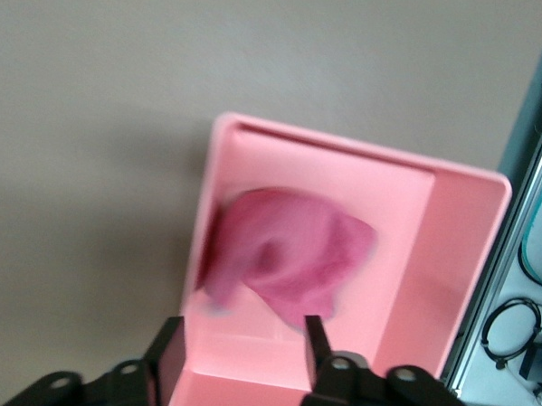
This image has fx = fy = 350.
### Estimate the real-world distance between the magenta-pink cloth at [284, 256] and the pale pink bin at [466, 228].
A. 18 centimeters
B. 31 centimeters
C. 99 centimeters
D. 56 centimeters
A

### What is the distance between the camera and the pale pink bin at [466, 228]?
A. 63 centimeters
B. 33 centimeters
B

### What is the true 3D distance from pixel [236, 152] to pixel [470, 23]?
A. 56 centimeters
B. 27 centimeters
B

### Camera distance of the magenta-pink cloth at [284, 256]?
A. 20 centimeters
B. 37 centimeters
B

### Range to pixel [38, 316]?
A. 17 centimeters
B. 26 centimeters
C. 40 centimeters
C

### Checking: how far is pixel [154, 70] from my camera right now?
A. 129 centimeters
B. 34 centimeters
C. 66 centimeters
D. 249 centimeters
B

### i need the depth for pixel [7, 17]
A. 20 centimeters
B. 32 centimeters
C. 52 centimeters
B

